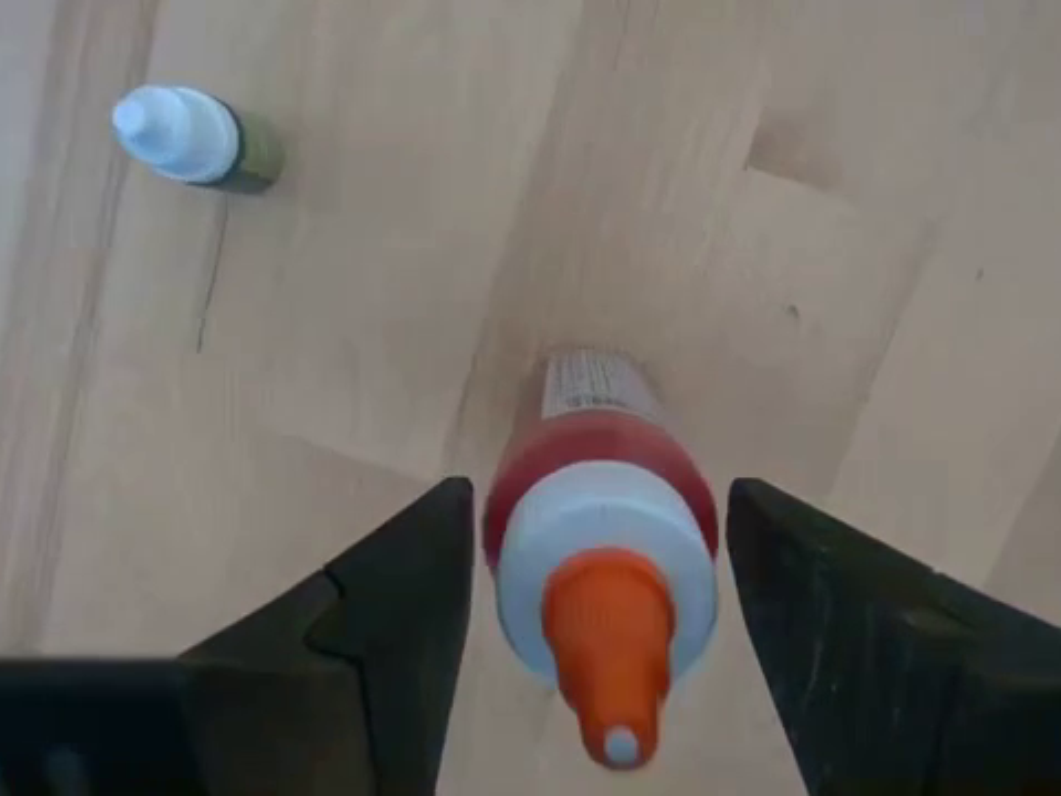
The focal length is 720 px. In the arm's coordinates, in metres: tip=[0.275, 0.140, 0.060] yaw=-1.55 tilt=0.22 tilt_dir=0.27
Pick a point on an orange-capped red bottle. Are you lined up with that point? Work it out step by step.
Orange-capped red bottle: at (604, 551)
Spot straight below the gripper: (590, 516)
Gap right in the image ≈ 0.000 m
Gap up in the image ≈ 0.006 m (measured in the arm's xy plane; from this camera angle, the point appears below the landing spot)
Image right, in the arm's axes = (cos(yaw), sin(yaw)) = (cos(-1.55), sin(-1.55)) = (0.021, -1.000)
Image up, in the arm's axes = (-sin(yaw), cos(yaw)) = (1.000, 0.021)
Move = gap right × image right + gap up × image up = 0.000 × (0.021, -1.000) + 0.006 × (1.000, 0.021) = (0.006, 0.000) m
Target = tip + move = (0.275, 0.140) + (0.006, 0.000) = (0.281, 0.140) m
Length of the move = √(0.006² + 0.000²) = 0.006 m
Lined up (within 0.02 m)? 0.006 < 0.02, so yes
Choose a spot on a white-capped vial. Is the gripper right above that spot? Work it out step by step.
White-capped vial: at (195, 135)
Spot straight below the gripper: (590, 516)
Gap right in the image ≈ -0.074 m
Gap up in the image ≈ 0.064 m
Image right, in the arm's axes = (cos(yaw), sin(yaw)) = (cos(-1.55), sin(-1.55)) = (0.021, -1.000)
Image up, in the arm's axes = (-sin(yaw), cos(yaw)) = (1.000, 0.021)
Move = gap right × image right + gap up × image up = -0.074 × (0.021, -1.000) + 0.064 × (1.000, 0.021) = (0.062, 0.075) m
Target = tip + move = (0.275, 0.140) + (0.062, 0.075) = (0.337, 0.215) m
Length of the move = √(0.062² + 0.075²) = 0.097 m
Lined up (within 0.02 m)? 0.097 ≥ 0.02, so no
